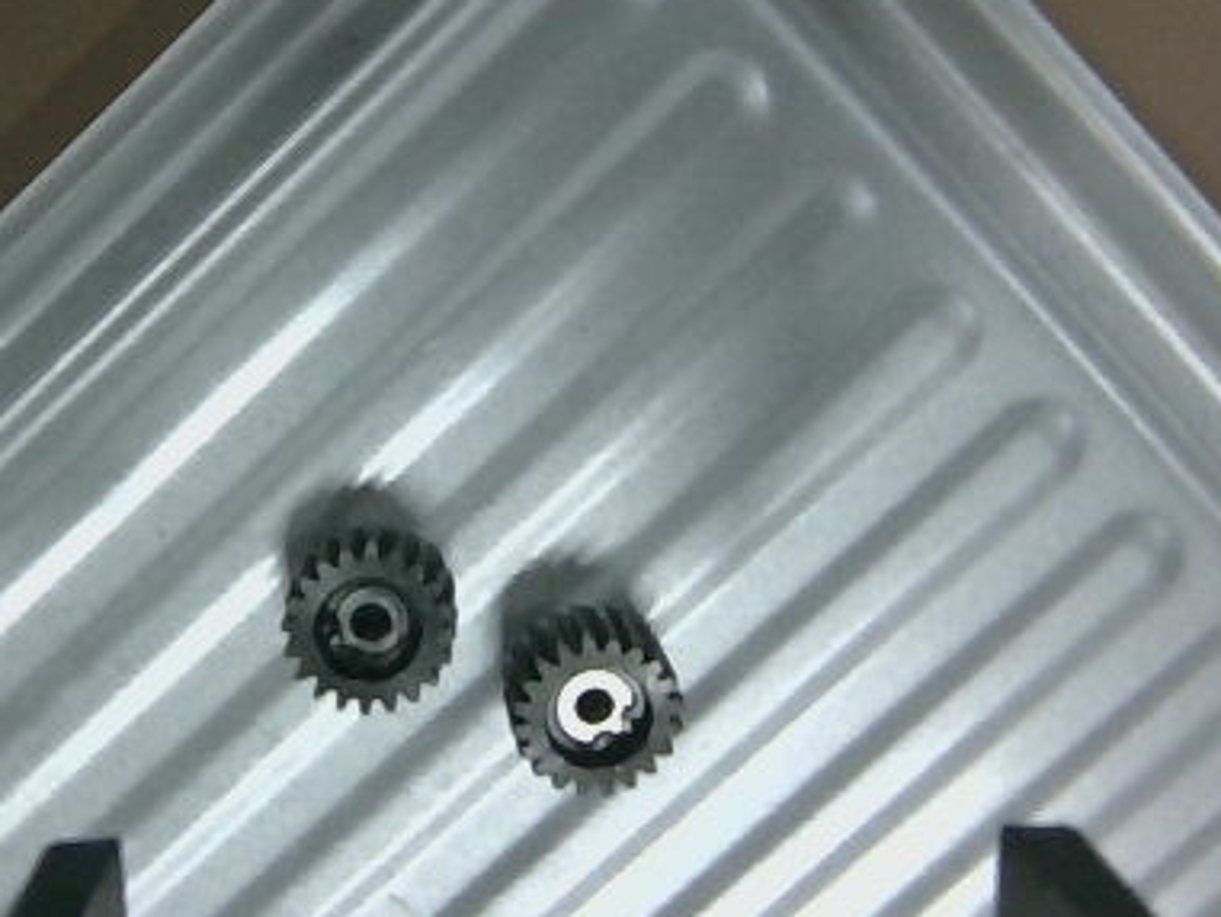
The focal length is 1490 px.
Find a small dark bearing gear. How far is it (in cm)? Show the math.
Position in the image: (376, 594)
Edge pixels: (368, 530), (368, 710)
Span in pixels = 710 - 530 = 180 px
Physical span ~ 2.0 cm
Distance from the camera = focal length * physical span / span in pixels = 1490 * 2.0 / 180 = 16.6 cm
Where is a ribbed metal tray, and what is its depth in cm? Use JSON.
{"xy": [623, 193], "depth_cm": 17.8}
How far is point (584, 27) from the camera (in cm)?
17.5
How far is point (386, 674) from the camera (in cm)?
17.2
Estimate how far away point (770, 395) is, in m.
0.181
